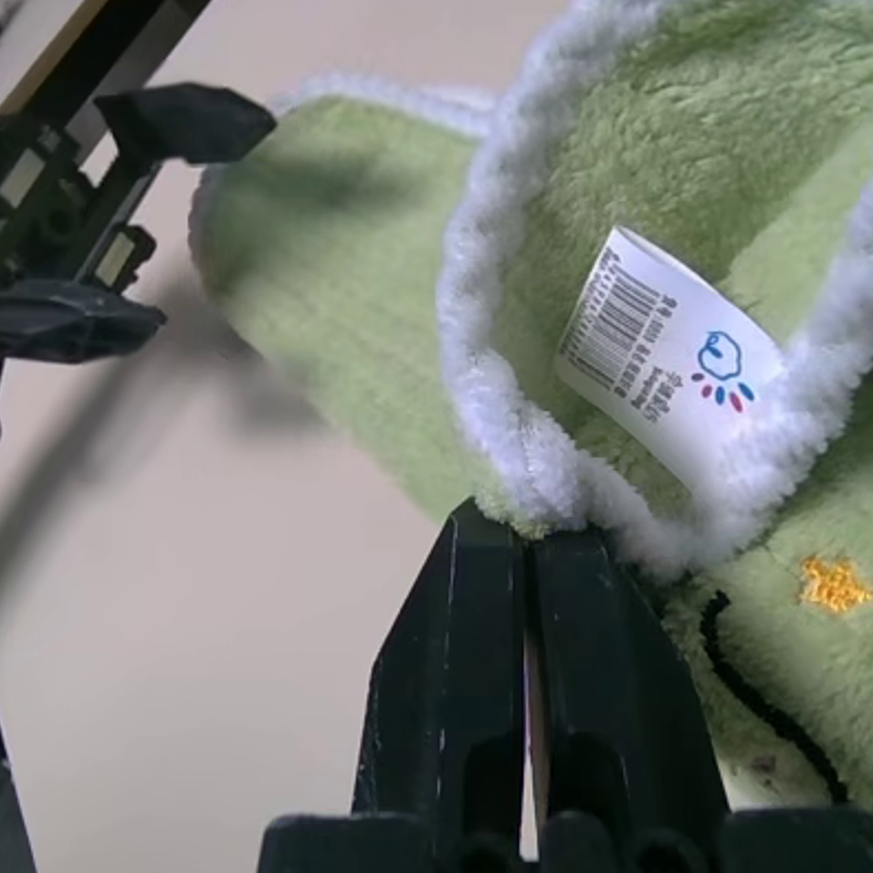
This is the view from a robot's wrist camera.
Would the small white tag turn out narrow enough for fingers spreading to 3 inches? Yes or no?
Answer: Yes
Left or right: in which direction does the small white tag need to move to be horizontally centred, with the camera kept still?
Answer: Left
